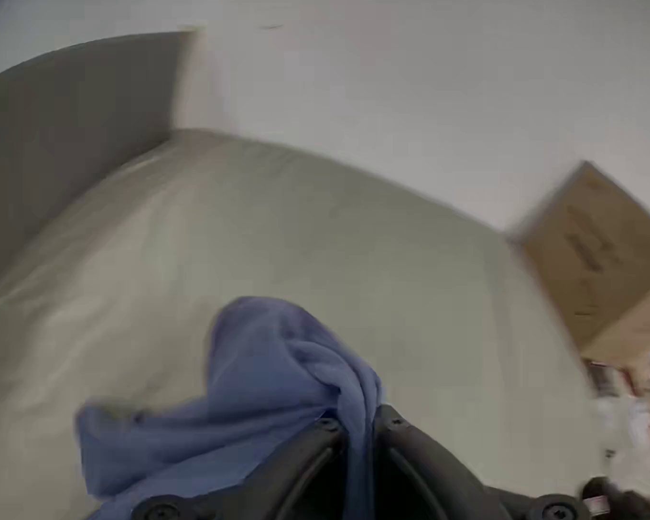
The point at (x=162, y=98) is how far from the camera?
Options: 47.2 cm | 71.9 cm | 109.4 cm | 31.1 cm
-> 71.9 cm
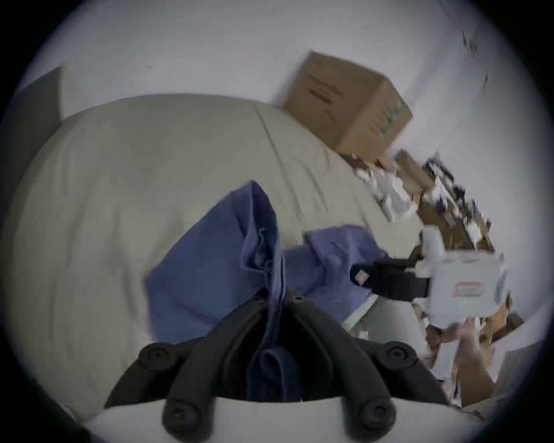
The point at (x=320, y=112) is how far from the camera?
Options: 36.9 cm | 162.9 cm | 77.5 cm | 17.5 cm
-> 77.5 cm
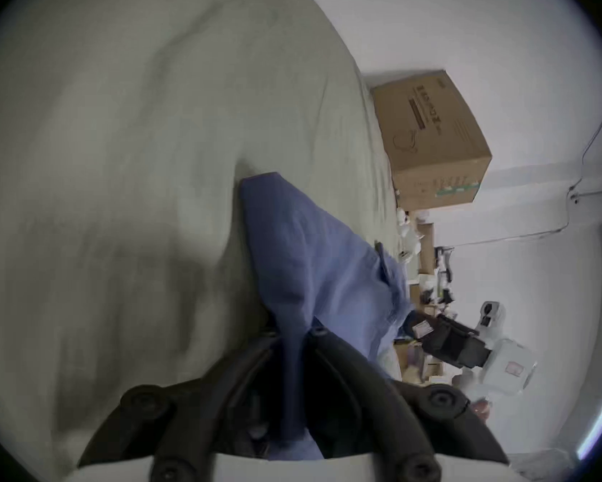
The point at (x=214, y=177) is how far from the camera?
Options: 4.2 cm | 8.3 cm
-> 8.3 cm
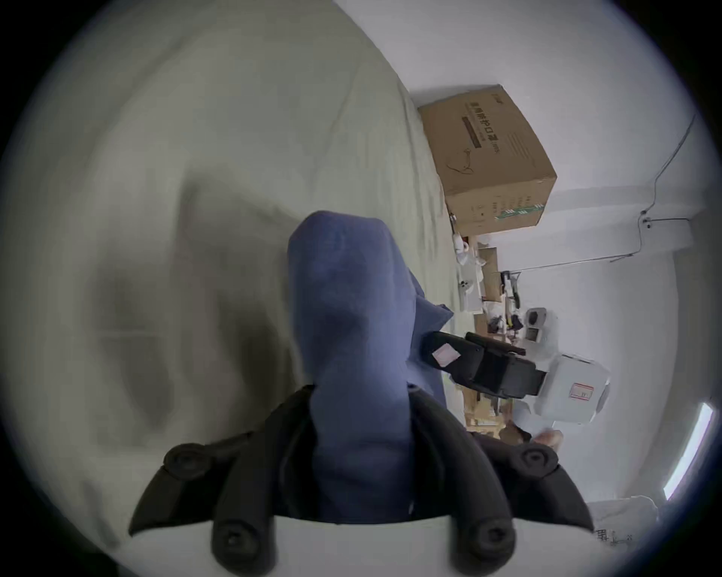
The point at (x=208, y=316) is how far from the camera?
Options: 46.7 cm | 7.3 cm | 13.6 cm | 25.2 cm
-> 7.3 cm
